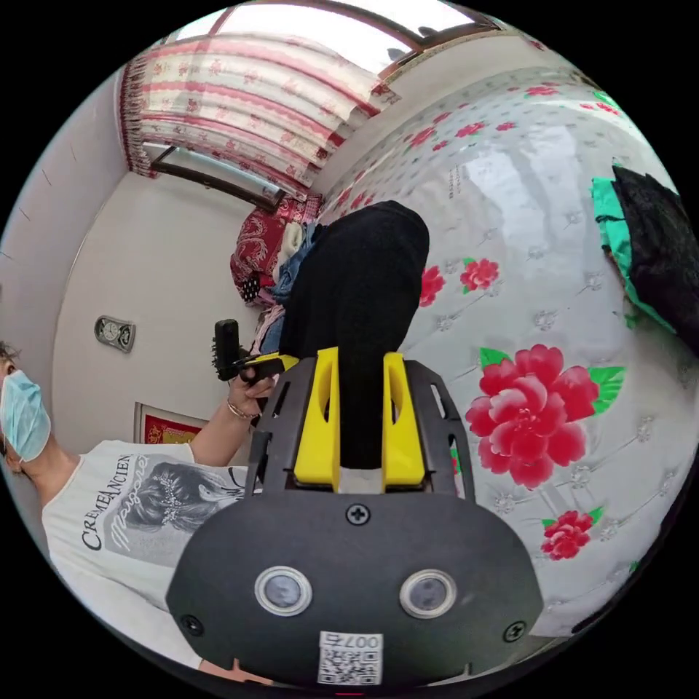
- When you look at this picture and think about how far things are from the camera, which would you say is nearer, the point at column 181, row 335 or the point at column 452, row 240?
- the point at column 452, row 240
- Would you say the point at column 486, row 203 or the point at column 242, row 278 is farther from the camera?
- the point at column 242, row 278
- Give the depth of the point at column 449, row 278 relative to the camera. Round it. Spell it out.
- forty-three centimetres
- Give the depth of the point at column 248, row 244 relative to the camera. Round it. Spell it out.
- one hundred sixty-seven centimetres
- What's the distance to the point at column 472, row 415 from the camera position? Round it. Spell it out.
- thirty-one centimetres
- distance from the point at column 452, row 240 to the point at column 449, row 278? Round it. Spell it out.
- twelve centimetres
